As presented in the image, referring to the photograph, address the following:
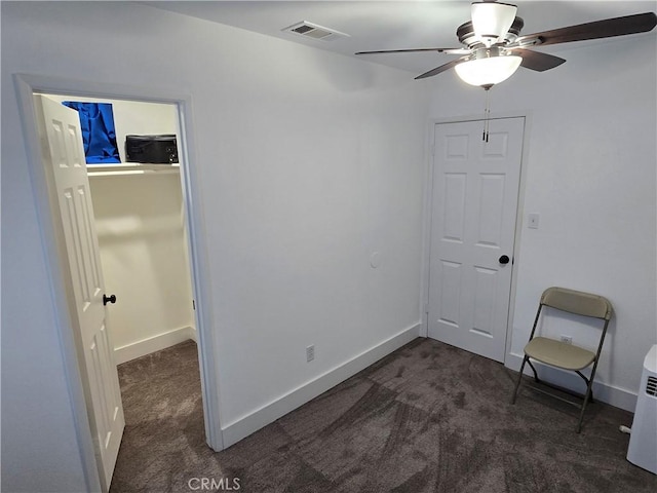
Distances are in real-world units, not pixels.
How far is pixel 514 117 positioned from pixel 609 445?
2289 mm

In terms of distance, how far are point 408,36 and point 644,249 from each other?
2019 mm

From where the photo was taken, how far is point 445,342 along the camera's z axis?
3.74 metres

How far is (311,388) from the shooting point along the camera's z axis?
289 centimetres

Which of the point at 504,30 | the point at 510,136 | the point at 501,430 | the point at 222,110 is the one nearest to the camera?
the point at 504,30

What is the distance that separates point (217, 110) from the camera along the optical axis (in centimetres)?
209

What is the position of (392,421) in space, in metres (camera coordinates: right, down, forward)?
(0.43, 1.19, 2.65)

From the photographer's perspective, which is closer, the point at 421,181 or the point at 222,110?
the point at 222,110

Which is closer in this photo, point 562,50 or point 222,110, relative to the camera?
point 222,110

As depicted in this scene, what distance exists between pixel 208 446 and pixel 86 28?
90.6 inches

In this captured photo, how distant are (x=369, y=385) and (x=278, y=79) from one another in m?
2.30

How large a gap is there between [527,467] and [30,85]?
10.0 ft

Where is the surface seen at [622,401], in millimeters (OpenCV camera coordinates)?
(2053, 1078, 2732)

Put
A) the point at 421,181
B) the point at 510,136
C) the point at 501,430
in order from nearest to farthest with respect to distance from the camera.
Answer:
the point at 501,430
the point at 510,136
the point at 421,181

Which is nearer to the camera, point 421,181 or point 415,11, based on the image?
point 415,11

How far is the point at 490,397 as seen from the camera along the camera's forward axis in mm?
2895

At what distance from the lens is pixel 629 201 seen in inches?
100

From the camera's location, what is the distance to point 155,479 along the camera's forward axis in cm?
218

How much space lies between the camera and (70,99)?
2795 millimetres

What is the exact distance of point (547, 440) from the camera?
246cm

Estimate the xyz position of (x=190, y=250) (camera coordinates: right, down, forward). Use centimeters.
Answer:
(-76, 2, 216)

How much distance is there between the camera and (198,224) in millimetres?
2094

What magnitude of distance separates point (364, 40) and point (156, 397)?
2.84 metres
